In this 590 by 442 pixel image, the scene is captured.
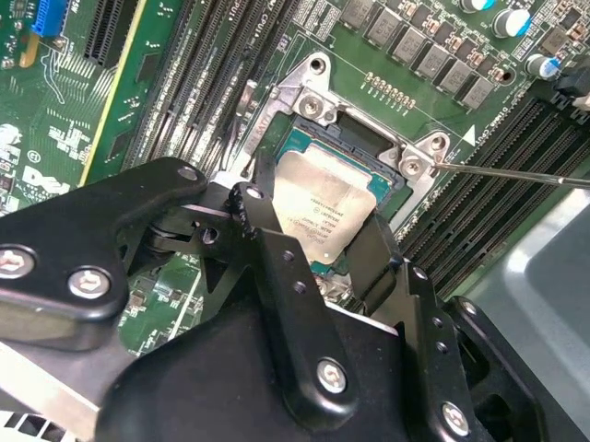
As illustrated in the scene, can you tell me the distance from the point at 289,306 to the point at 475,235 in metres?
0.125

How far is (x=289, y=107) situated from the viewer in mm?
138

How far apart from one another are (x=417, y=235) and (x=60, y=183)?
158 mm

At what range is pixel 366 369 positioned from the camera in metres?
0.076

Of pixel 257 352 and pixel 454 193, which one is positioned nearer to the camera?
pixel 257 352

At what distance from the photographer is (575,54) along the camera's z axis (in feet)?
0.427

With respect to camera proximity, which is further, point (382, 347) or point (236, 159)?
point (236, 159)

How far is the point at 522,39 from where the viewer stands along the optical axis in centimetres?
12.7

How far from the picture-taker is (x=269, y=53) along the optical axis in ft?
0.426

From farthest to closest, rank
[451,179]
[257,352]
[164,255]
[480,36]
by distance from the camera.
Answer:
1. [451,179]
2. [480,36]
3. [164,255]
4. [257,352]

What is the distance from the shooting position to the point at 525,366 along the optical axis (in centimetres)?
9.8

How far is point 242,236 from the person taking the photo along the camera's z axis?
9.7 centimetres

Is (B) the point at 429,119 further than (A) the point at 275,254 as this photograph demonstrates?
Yes

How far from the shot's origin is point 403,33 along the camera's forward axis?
0.125 metres

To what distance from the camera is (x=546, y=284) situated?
0.493 ft

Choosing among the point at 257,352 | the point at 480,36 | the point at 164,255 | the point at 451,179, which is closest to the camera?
the point at 257,352

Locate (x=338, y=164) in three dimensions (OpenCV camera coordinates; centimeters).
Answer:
(1.7, -2.1, 14.0)

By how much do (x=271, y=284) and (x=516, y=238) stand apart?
0.140 m

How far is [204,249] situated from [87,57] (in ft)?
0.260

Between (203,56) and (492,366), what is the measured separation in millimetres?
133

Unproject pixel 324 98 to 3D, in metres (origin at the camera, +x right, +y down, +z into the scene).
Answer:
(0.011, -0.045, 0.134)

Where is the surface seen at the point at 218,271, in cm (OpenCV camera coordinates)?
(-2.2, 1.5, 10.8)

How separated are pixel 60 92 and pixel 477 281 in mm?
199
